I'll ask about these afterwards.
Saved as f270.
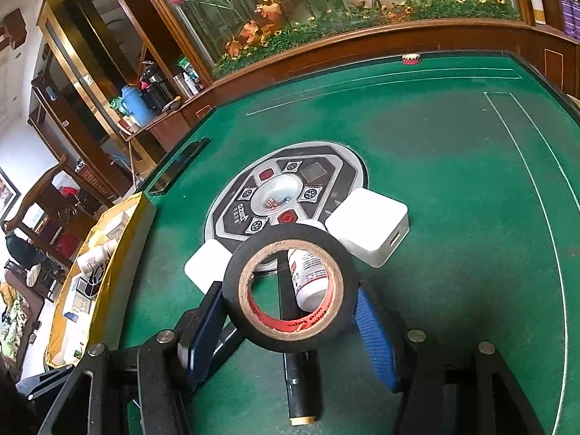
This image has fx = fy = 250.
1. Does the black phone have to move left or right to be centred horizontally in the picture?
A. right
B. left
A
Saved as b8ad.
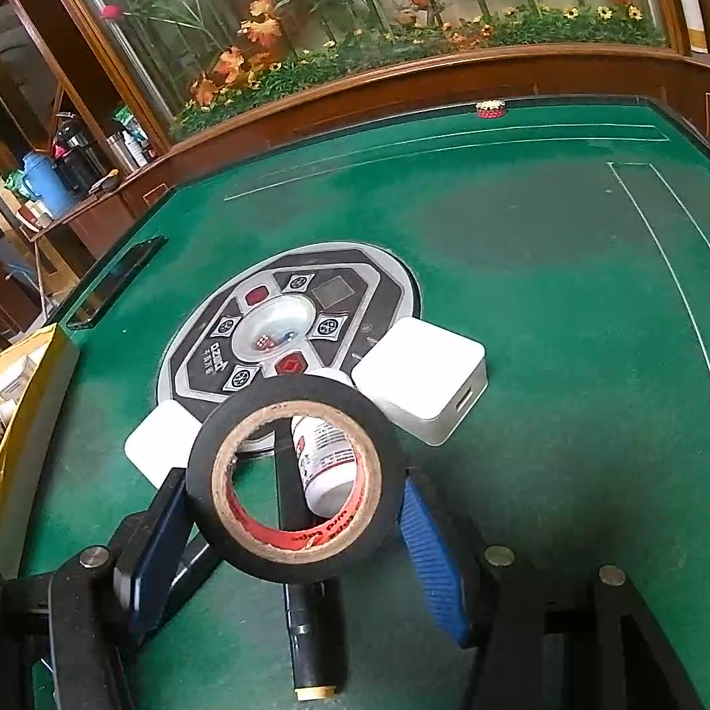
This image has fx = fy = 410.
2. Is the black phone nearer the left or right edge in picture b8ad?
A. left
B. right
A
